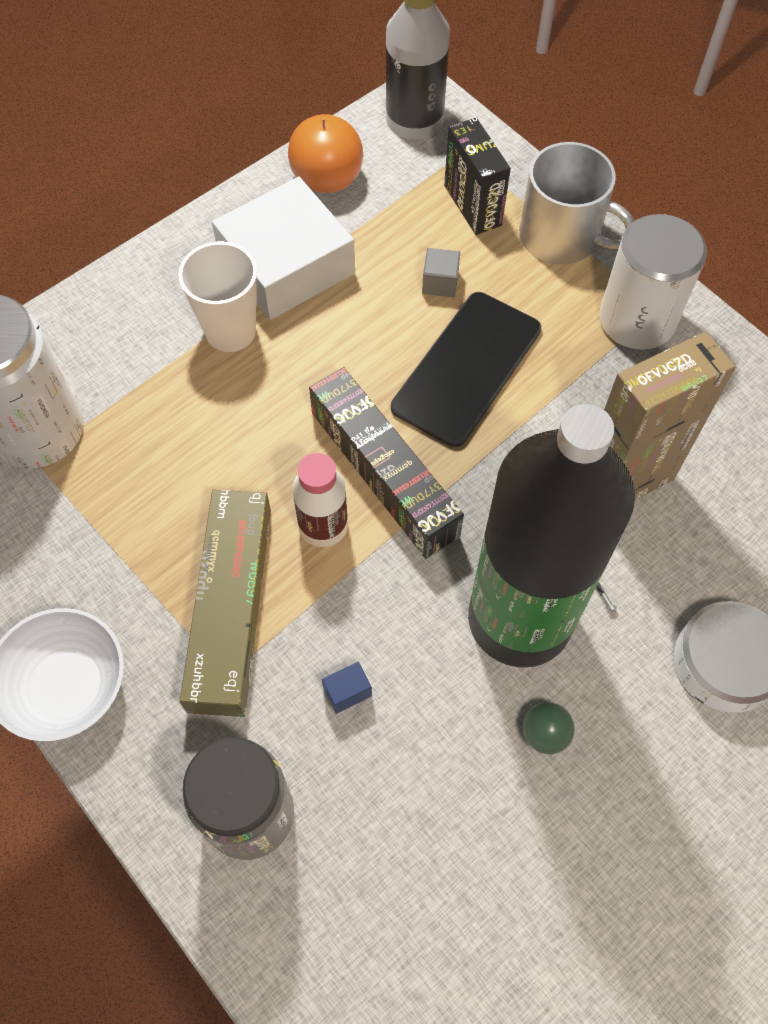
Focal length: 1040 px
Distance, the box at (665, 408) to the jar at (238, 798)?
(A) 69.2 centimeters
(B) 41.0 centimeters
(B)
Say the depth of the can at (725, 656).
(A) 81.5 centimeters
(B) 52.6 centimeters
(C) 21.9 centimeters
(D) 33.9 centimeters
(A)
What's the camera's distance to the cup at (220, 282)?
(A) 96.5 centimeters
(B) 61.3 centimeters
(A)
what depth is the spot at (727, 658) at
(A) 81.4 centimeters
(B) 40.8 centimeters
(A)
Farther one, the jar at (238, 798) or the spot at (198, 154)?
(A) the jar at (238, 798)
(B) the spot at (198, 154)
(B)
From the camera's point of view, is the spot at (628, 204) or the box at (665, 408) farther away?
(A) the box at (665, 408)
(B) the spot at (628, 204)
(B)
